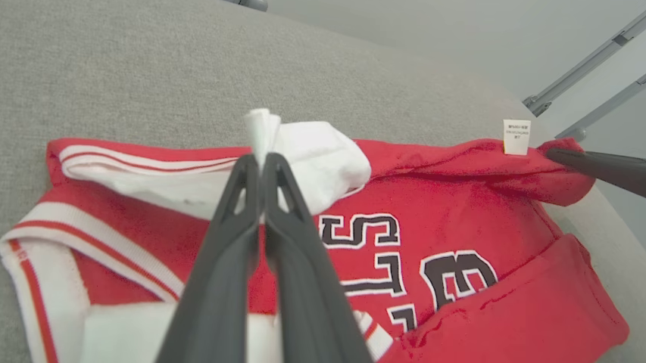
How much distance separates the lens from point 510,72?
3.592 ft

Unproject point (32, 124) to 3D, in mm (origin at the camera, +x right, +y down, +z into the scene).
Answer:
(-151, -29, 171)

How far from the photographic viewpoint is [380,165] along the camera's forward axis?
28.2 cm

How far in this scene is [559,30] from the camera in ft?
3.283

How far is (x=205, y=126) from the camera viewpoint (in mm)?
232

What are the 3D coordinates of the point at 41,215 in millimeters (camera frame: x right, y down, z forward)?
(-119, 15, 144)

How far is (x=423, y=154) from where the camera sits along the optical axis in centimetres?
30.7

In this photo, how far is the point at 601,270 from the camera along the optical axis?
0.430m

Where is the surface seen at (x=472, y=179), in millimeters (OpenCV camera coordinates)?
(132, -3, 356)

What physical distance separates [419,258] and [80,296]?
0.668 ft

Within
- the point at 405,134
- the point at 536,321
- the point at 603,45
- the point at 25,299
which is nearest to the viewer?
the point at 25,299

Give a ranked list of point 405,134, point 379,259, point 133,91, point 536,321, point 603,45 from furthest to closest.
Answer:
point 603,45 → point 405,134 → point 536,321 → point 379,259 → point 133,91

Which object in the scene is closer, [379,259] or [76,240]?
[76,240]

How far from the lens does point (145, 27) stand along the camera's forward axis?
10.28 inches

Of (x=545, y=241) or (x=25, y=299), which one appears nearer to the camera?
(x=25, y=299)

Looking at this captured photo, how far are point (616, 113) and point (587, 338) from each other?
3.586 feet

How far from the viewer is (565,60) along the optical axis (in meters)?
1.122

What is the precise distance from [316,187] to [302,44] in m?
0.241

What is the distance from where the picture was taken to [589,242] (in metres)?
0.452

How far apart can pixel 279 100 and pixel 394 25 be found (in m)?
0.632

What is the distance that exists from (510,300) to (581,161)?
152 millimetres

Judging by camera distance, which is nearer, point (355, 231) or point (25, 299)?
point (25, 299)

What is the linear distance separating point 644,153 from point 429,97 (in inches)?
39.87
